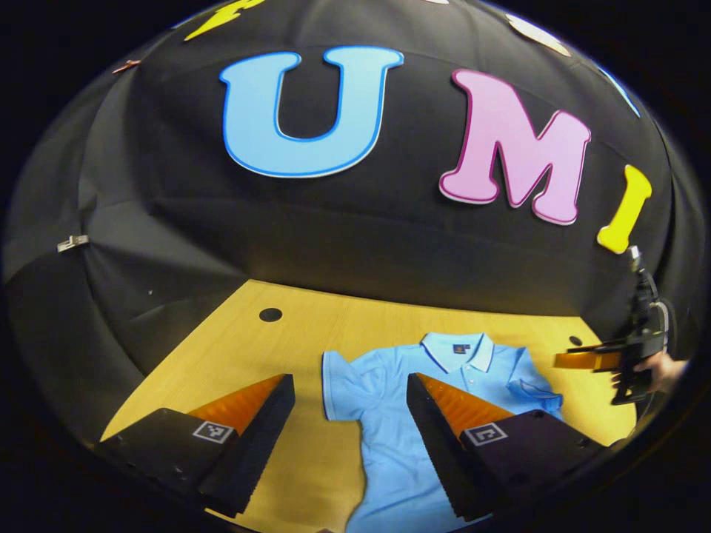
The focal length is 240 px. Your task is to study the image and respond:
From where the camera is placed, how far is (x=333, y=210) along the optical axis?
1.421 feet

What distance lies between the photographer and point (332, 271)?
0.55 meters

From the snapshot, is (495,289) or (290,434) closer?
(290,434)

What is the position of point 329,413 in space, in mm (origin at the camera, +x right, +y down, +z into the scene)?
(-39, 252, 293)

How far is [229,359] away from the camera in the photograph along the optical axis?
371mm

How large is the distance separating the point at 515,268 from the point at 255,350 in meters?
0.60

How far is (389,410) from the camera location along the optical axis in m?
0.30

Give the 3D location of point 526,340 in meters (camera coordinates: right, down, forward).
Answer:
(0.439, 0.211, 0.464)

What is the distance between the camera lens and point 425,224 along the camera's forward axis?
431 mm

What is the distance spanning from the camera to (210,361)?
13.92 inches

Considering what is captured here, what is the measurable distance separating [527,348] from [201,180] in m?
0.86

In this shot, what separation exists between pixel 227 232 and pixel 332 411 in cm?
47.3

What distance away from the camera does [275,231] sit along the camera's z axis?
0.48 m

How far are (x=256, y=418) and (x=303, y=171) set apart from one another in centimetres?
40.0

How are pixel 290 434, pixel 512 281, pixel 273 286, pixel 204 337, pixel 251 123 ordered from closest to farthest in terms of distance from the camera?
pixel 290 434 → pixel 251 123 → pixel 204 337 → pixel 512 281 → pixel 273 286

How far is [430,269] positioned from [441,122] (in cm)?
34.4

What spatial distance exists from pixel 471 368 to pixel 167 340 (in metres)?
0.82

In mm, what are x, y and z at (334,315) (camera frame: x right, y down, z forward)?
(-49, 130, 539)

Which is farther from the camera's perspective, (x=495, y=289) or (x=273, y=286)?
(x=273, y=286)

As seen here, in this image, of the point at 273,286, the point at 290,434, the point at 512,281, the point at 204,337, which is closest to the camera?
the point at 290,434

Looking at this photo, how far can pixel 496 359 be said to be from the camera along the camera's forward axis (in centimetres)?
40.7

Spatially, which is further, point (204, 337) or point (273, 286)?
point (273, 286)

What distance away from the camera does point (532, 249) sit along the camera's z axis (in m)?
0.42
